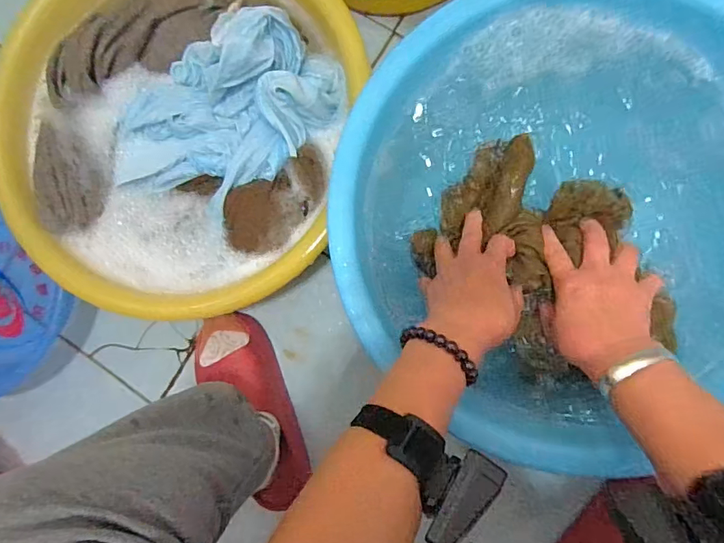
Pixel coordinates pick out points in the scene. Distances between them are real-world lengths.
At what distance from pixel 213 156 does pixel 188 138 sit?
0.125ft

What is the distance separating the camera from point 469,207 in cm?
50.8

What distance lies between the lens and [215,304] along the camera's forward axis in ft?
1.683

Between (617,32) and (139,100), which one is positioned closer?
(617,32)

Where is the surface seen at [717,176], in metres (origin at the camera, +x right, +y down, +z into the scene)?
(0.338, -0.091, 0.480)

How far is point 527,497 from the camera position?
61.9 cm

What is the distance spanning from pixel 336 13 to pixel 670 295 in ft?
1.417

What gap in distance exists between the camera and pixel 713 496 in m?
0.299

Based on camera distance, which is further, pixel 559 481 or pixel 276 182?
pixel 559 481

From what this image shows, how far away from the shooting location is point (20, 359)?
2.052 ft

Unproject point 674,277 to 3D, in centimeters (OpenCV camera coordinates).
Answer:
(29.7, 0.6, 47.7)

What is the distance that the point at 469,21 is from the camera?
0.458 meters

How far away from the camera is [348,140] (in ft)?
1.474

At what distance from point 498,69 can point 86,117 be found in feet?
1.488

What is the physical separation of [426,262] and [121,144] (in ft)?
1.198

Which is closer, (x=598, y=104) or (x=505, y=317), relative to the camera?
(x=505, y=317)

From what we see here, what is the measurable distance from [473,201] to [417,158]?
74 mm

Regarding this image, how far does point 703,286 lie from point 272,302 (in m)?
0.462

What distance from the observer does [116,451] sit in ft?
0.943

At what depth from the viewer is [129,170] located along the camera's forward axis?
51.8 centimetres

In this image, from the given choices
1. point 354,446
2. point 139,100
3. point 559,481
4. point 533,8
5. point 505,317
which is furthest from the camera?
point 559,481

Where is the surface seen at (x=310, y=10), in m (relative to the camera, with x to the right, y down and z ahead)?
(-0.058, -0.283, 0.513)

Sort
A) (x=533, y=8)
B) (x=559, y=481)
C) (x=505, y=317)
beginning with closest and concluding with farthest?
1. (x=505, y=317)
2. (x=533, y=8)
3. (x=559, y=481)
